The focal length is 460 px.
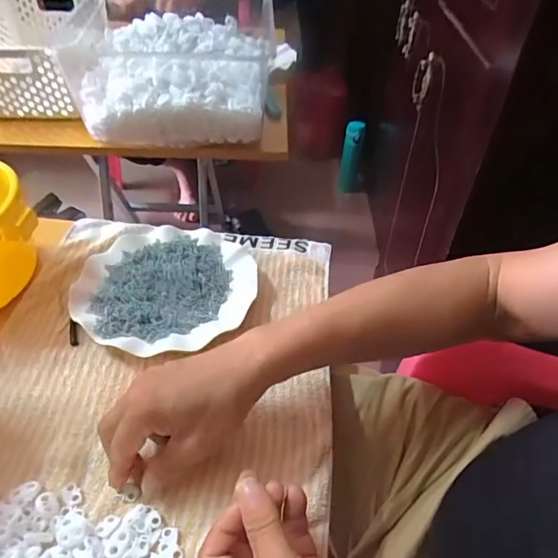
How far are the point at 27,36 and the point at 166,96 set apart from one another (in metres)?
0.485

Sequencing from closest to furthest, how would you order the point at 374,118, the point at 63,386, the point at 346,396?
the point at 63,386 < the point at 346,396 < the point at 374,118

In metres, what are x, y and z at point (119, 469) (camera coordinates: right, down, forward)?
(-0.117, 0.143, 0.334)

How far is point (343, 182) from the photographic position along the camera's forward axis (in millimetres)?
1546

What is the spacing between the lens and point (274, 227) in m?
1.510

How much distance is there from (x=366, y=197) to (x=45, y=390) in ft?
4.307

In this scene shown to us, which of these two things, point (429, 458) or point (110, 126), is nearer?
point (429, 458)

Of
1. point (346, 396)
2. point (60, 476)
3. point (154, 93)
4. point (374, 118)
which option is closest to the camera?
point (60, 476)

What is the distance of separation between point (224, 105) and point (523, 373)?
22.27 inches

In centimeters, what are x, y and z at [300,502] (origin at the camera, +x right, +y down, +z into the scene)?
(1.5, 15.5, 30.3)

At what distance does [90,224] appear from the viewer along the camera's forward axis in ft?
1.959

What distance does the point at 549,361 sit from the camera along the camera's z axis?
482 millimetres

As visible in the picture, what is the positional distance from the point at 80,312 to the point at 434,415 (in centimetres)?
36.5

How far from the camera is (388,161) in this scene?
5.034 ft

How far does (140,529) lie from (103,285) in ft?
0.853

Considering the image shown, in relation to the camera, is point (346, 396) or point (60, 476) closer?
point (60, 476)

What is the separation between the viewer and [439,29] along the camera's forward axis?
3.571 ft

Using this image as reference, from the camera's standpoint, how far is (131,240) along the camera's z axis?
1.804 feet

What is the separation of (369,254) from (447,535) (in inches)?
43.20

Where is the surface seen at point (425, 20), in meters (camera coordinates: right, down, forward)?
(0.322, -0.551, 1.060)

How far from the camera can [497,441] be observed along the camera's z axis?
16.06 inches

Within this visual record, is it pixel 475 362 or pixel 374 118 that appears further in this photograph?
pixel 374 118

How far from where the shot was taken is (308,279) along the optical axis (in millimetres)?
543
